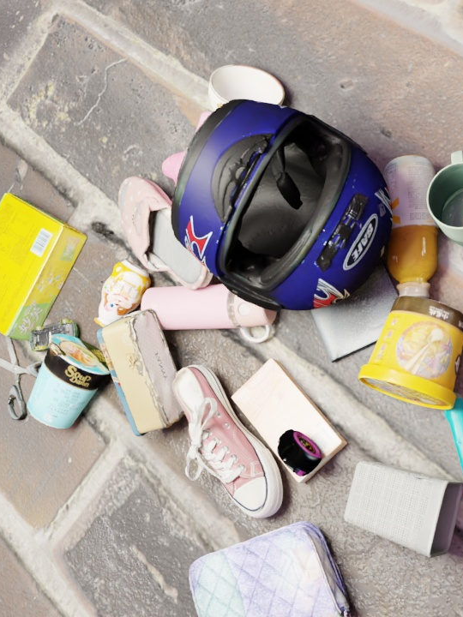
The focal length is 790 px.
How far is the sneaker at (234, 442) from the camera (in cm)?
107.9
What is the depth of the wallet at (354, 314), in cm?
106.9
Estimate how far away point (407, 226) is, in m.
0.99
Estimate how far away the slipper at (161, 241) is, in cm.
118.4
